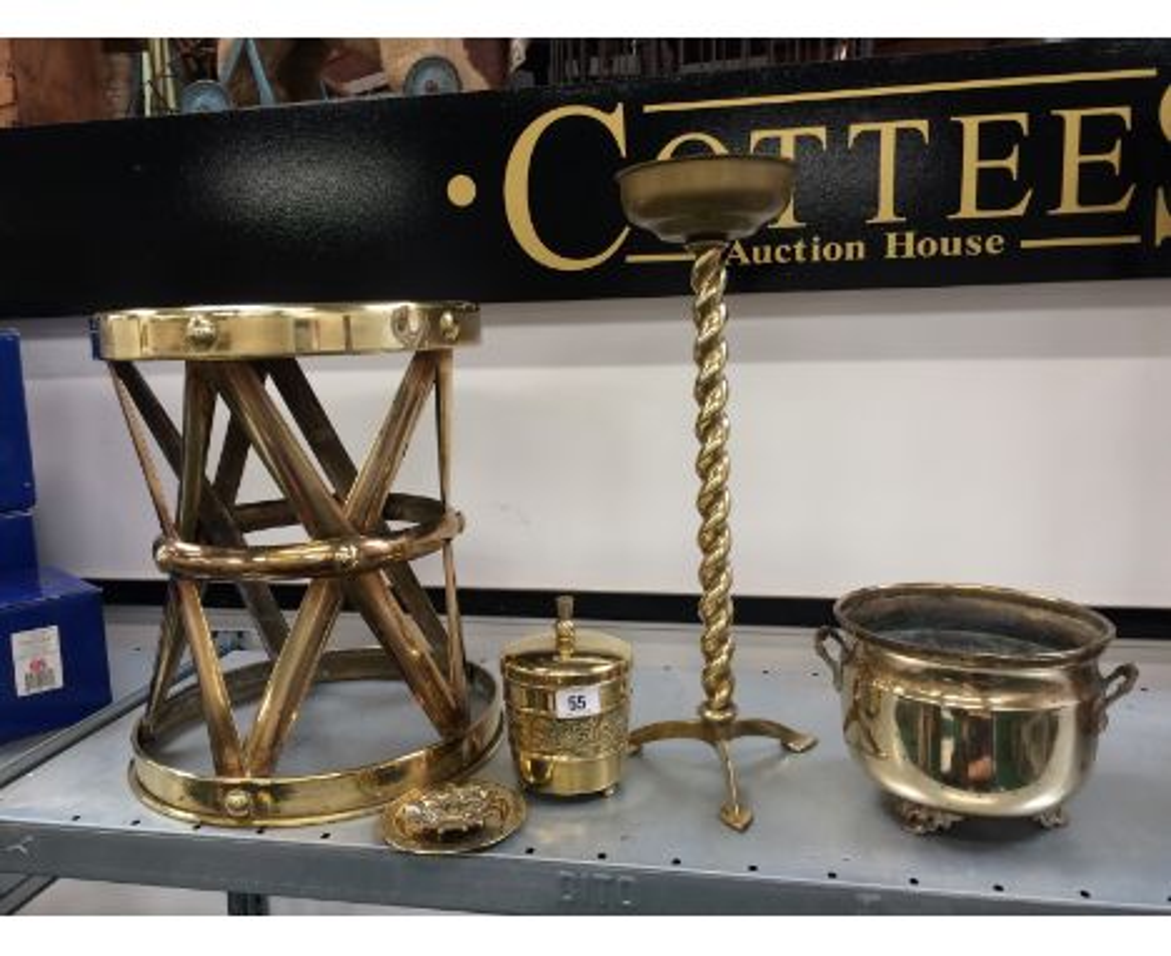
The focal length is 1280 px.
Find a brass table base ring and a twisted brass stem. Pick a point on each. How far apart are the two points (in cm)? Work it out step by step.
Brass table base ring: at (311, 787), depth: about 108.2 cm
Twisted brass stem: at (711, 474), depth: about 114.5 cm
Offset across the image: about 43.5 cm
Depth offset = 114.5 - 108.2 = 6.3 cm
Distance = sqrt(offset across the image^2 + depth offset^2) = sqrt(43.5^2 + 6.3^2) = 44.0 cm
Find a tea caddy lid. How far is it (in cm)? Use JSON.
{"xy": [566, 654], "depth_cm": 111.6}
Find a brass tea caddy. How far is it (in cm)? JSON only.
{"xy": [569, 706], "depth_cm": 108.1}
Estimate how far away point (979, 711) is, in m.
0.990
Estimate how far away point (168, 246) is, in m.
1.532
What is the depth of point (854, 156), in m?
1.347
